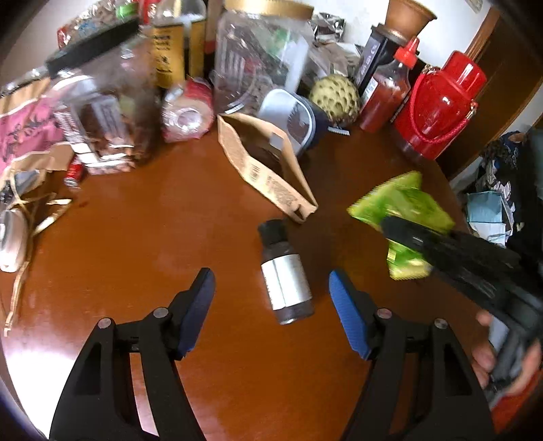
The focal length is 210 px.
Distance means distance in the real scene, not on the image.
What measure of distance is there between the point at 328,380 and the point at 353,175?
21.5cm

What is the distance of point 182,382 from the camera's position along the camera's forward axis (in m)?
0.111

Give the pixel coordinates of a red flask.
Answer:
[445, 102]

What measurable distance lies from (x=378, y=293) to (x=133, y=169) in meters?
0.277

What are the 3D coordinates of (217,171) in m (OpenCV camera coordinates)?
(-0.054, -0.047, 0.196)

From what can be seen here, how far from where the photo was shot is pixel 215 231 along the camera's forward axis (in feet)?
0.557

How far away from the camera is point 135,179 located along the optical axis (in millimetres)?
176

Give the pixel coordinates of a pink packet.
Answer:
[24, 132]

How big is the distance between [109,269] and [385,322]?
0.199 m

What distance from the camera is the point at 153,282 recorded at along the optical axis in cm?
14.1

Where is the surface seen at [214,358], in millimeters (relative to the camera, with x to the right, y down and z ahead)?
(-43, 105, 126)

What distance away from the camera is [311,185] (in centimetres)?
21.0

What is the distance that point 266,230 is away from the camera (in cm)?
16.2

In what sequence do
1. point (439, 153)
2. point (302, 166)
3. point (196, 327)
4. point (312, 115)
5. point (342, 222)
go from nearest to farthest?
point (196, 327) < point (312, 115) < point (342, 222) < point (302, 166) < point (439, 153)

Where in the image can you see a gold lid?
[269, 7]

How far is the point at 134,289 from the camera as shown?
0.135 m

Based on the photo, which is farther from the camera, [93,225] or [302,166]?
[302,166]

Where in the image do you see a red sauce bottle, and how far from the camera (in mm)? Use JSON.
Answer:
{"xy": [390, 92], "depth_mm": 217}

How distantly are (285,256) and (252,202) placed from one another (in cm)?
6.6

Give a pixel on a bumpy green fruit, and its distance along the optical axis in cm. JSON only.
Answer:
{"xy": [334, 98], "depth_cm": 21.6}

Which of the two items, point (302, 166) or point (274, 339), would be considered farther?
point (302, 166)

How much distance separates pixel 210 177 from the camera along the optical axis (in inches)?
7.53

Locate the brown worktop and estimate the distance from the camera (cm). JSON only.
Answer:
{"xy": [136, 254], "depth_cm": 14.7}
